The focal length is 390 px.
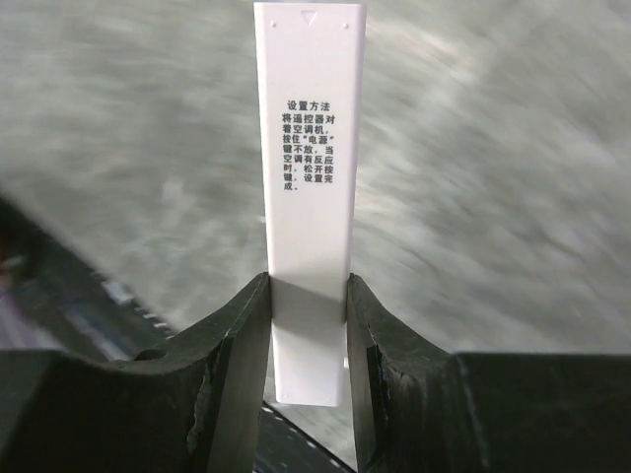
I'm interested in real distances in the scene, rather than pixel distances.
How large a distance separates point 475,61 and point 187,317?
0.884 feet

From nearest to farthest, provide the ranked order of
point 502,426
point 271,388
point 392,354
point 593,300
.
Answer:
1. point 502,426
2. point 392,354
3. point 593,300
4. point 271,388

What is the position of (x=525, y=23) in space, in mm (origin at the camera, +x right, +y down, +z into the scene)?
(90, -94, 171)

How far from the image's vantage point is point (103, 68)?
0.967 ft

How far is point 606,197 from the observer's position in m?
0.172

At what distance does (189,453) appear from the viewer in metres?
0.060

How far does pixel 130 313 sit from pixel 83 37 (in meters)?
0.229

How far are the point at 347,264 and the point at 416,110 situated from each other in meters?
0.109

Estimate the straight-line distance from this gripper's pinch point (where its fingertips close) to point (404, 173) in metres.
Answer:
0.094

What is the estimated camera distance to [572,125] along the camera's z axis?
0.171m

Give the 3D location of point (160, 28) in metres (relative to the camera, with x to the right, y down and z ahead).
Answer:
(-0.111, -0.141, 0.262)

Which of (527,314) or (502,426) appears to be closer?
(502,426)

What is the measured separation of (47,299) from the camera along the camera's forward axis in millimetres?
403

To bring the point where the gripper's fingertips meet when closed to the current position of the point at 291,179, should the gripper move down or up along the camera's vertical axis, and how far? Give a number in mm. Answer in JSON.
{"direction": "up", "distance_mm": 35}

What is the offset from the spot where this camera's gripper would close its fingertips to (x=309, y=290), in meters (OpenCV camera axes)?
(0.001, 0.001, -0.013)

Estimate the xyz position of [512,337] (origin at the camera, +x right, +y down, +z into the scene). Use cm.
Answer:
(10.0, 5.4, 20.3)

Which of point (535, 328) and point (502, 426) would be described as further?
point (535, 328)

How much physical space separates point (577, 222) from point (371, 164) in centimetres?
10.5

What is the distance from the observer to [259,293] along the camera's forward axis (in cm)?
11.9

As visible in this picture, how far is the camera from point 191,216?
287mm

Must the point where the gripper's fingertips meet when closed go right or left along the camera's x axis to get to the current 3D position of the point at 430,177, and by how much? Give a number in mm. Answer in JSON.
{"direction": "right", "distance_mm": 62}

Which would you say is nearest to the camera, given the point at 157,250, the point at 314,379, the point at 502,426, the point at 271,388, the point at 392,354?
the point at 502,426

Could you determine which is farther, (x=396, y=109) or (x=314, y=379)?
(x=396, y=109)

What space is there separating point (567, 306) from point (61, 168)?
0.401 meters

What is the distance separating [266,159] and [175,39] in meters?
0.196

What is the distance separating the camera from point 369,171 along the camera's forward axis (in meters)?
0.219

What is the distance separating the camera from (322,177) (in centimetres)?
11.7
